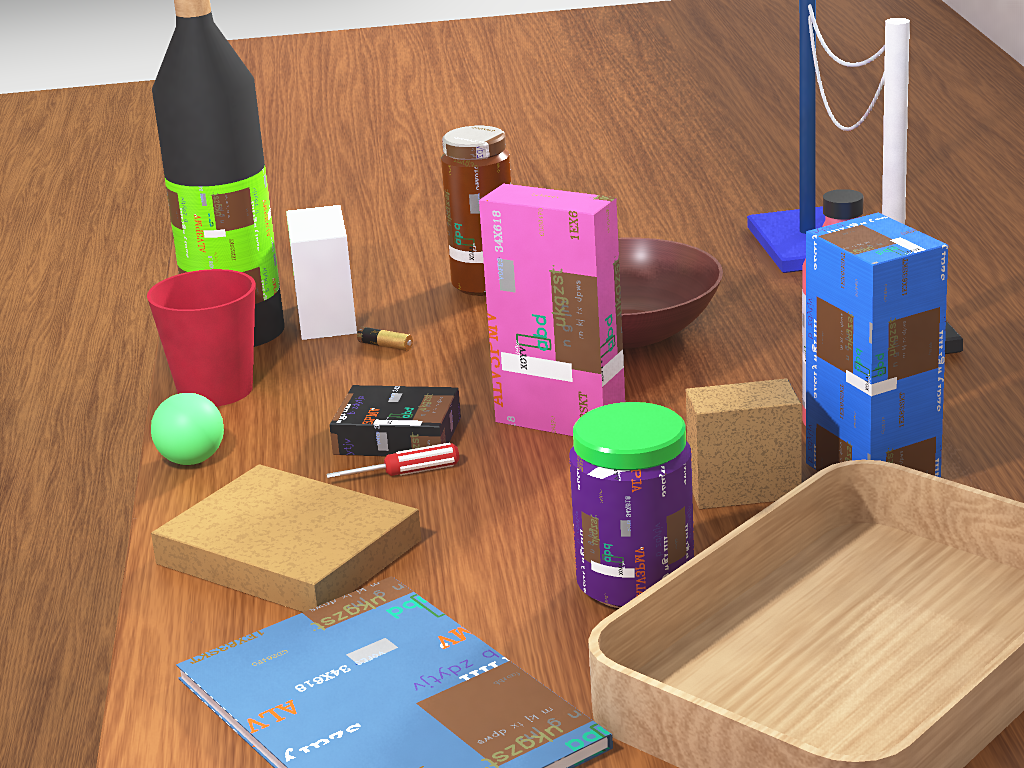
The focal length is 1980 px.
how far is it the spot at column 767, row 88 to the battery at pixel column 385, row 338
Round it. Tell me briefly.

Estimated: 0.8 m.

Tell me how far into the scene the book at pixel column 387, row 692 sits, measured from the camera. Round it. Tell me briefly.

Somewhere near 1.2 m.

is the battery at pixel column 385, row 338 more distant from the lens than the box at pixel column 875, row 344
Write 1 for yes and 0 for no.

1

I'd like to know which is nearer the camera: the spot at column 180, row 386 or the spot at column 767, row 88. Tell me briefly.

Looks like the spot at column 180, row 386.

